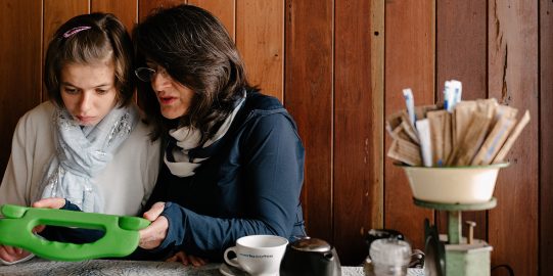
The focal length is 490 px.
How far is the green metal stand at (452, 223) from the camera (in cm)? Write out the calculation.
Opposite edges: (414, 204), (497, 203)
Actual size ~ 12.4 cm
Apparent size = sqrt((497 - 414)**2 + (204 - 203)**2) = 83 px
Depth = focal length * actual size / apparent size = 490 * 12.4 / 83 = 73.2 cm
